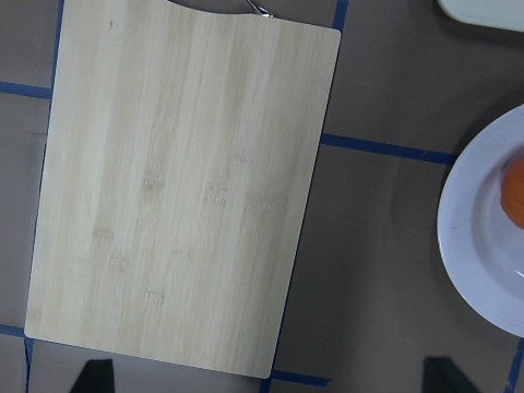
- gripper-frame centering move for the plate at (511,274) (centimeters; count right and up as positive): [25.3, -5.7]
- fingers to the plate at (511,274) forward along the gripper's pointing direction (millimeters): 310
